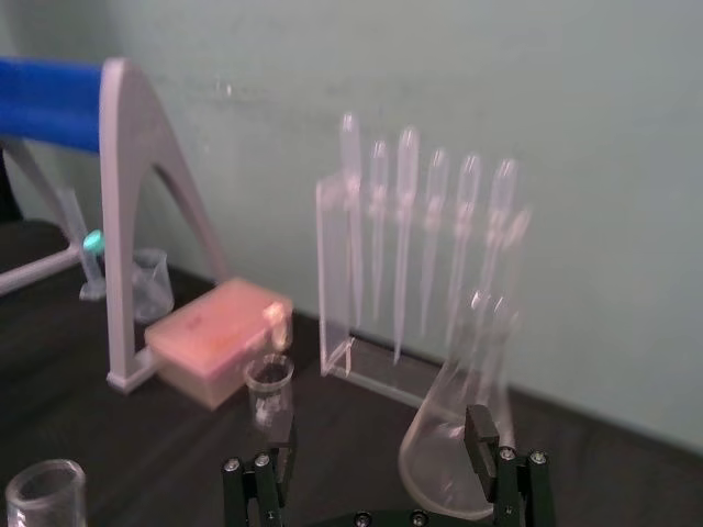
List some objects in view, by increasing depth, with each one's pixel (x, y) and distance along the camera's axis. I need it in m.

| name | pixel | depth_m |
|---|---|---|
| clear glass beaker | [48, 493] | 0.134 |
| clear plastic pipette | [504, 179] | 0.285 |
| clear plastic pipette | [470, 169] | 0.291 |
| clear plastic pipette | [438, 169] | 0.306 |
| clear plastic pipette | [408, 149] | 0.307 |
| clear plastic pipette | [349, 138] | 0.320 |
| clear glass beaker | [435, 467] | 0.325 |
| blue and white stand | [113, 112] | 0.327 |
| clear plastic pipette | [379, 167] | 0.327 |
| clear glass beaker | [268, 378] | 0.369 |
| pink plastic box | [203, 348] | 0.373 |
| clear glass beaker | [153, 298] | 0.489 |
| tube with teal cap | [95, 289] | 0.542 |
| clear plastic pipette | [95, 288] | 0.542 |

